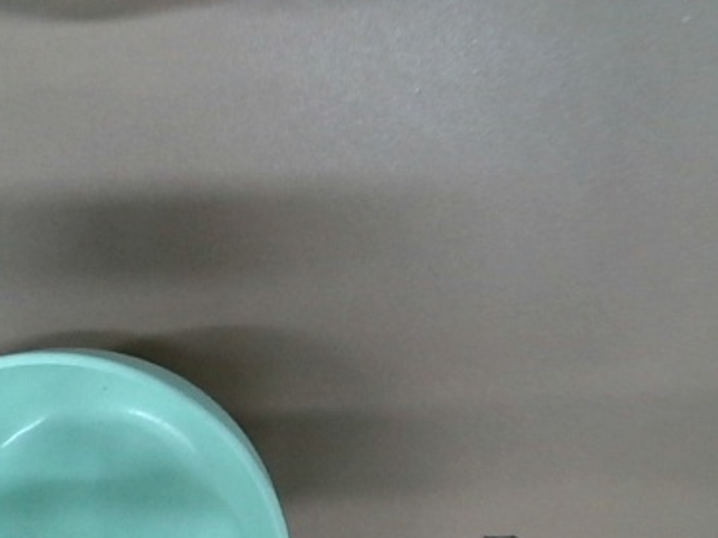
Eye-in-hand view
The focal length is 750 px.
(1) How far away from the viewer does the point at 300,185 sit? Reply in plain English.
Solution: In this image, the depth of the point at 300,185 is roughly 24.3 centimeters.
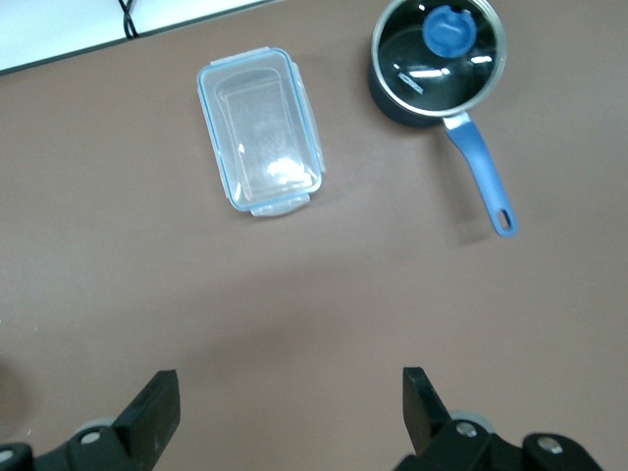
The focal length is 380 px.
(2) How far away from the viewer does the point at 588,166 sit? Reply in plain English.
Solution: In this image, the depth of the point at 588,166 is roughly 56.9 centimeters.
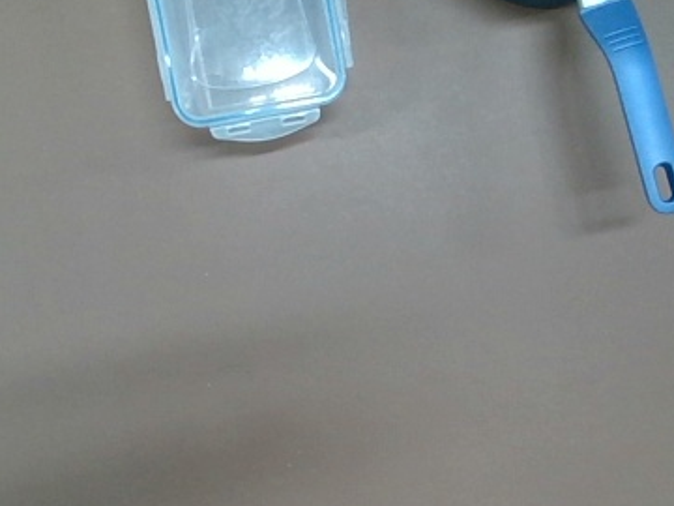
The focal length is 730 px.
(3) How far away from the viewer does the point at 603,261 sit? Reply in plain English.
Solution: In this image, the depth of the point at 603,261 is roughly 61.6 centimeters.
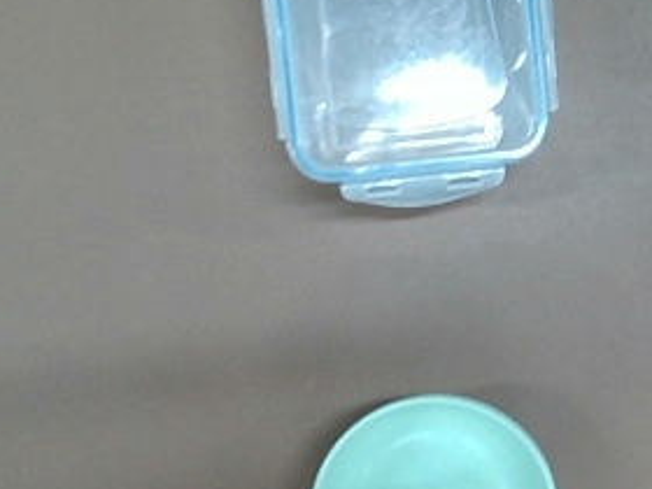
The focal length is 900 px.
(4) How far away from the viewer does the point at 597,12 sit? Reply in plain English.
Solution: In this image, the depth of the point at 597,12 is roughly 51.1 centimeters.
